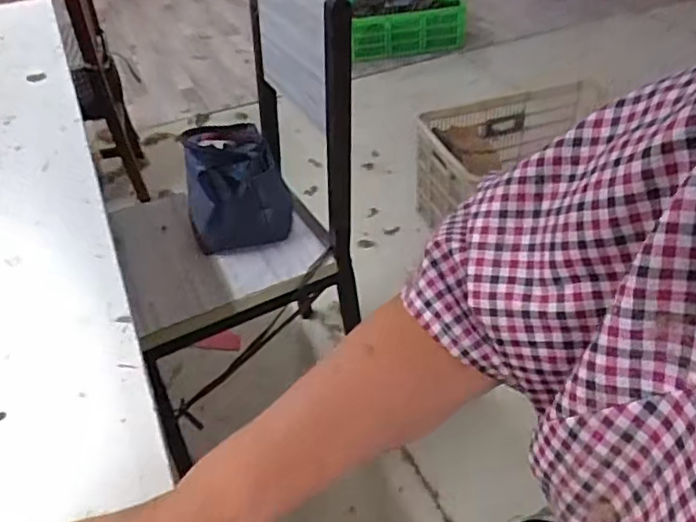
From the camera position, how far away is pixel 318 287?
3.320ft

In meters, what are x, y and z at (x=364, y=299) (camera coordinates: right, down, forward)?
(0.046, 0.105, 1.645)

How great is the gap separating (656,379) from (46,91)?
0.893 m

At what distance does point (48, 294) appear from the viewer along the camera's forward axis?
522 millimetres

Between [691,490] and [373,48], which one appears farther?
[373,48]

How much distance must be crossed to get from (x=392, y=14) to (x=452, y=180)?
1.338m

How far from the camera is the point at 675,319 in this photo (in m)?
0.240

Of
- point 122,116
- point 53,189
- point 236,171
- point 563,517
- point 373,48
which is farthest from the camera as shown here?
point 373,48

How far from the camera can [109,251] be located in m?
0.565

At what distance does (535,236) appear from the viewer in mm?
319

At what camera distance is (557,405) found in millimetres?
290

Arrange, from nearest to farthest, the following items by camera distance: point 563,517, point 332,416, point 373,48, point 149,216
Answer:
1. point 563,517
2. point 332,416
3. point 149,216
4. point 373,48

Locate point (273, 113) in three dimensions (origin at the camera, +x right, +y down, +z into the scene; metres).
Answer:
(-0.142, -0.278, 1.131)

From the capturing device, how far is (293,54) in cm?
92.3

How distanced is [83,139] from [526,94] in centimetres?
130.7

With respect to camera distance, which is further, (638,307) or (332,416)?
(332,416)

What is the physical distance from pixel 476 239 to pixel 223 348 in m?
1.115

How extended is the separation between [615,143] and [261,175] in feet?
2.528

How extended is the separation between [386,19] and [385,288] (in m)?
1.350

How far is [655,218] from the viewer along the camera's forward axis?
25.7 cm

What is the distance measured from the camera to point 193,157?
1005mm

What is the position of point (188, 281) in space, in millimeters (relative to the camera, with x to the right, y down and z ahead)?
(-262, 34, 984)

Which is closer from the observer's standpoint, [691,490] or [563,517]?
[691,490]
